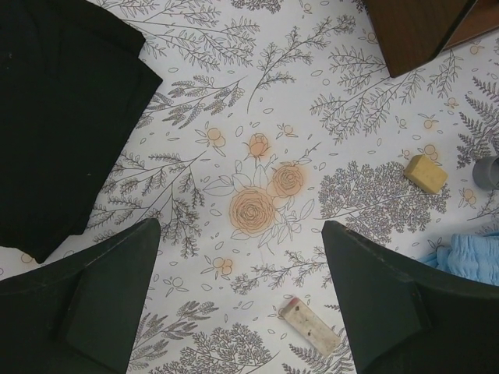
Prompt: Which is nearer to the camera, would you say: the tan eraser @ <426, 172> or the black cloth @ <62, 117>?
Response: Going with the black cloth.

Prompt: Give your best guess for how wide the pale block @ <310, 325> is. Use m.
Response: roughly 0.020 metres

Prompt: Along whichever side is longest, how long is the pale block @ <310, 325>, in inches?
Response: Approximately 2.2 inches.

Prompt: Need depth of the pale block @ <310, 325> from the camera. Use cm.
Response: 25.7 centimetres from the camera.

